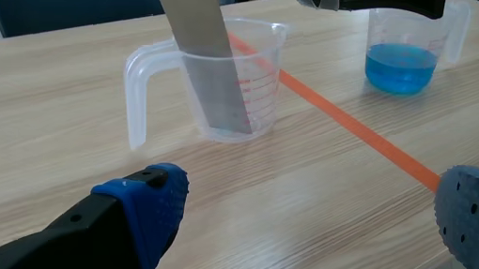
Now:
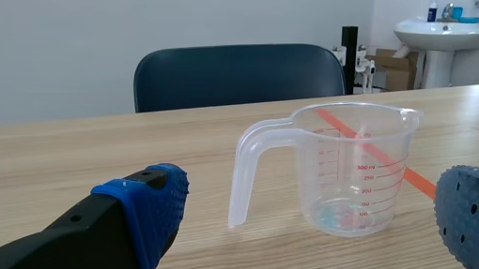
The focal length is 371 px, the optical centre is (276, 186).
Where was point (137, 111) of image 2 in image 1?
[4, 35]
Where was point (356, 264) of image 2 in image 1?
[245, 165]
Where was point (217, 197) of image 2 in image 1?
[114, 122]
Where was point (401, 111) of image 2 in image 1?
[272, 25]
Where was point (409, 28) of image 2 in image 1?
out of view
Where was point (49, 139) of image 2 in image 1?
out of view
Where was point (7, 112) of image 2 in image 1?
out of view
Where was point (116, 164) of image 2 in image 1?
out of view
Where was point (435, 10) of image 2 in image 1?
out of view
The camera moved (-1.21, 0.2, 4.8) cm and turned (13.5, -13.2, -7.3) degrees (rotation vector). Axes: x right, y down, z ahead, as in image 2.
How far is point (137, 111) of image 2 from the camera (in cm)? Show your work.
Match in image 1: (4, 35)
Lens distortion: small
With the camera's turn undone = (4, 35) rotated by (-13.5, 13.2, 7.3) degrees = (143, 119)
Parallax in y = 119 - 111 = 8 px, too small to triangulate
Depth by eye ≈ 69.1 cm
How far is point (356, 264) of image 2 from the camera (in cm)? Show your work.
Match in image 1: (245, 165)
Lens distortion: small
With the camera's turn undone = (245, 165) rotated by (-13.5, 13.2, 7.3) degrees = (329, 255)
Parallax in x = 329 - 356 = -27 px
Pixels from centre = 329 - 276 = 53 px
Depth = (focal length * move right - pixels from centre * move ahead) / parallax = (371 * (-1.21) - 53 * 4.8) / (-27) = (-448.91 - 254.4) / (-27) = -703.31 / (-27) = 26.0 cm
